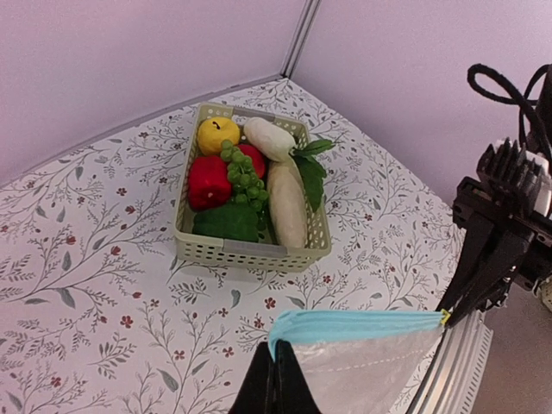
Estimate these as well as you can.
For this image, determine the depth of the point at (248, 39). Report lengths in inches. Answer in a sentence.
The point at (248, 39) sits about 26.0 in away.
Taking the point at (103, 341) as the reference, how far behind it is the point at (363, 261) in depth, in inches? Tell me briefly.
Around 7.8 in, I think.
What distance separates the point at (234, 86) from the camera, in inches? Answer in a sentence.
It's roughly 29.4 in from the lens.
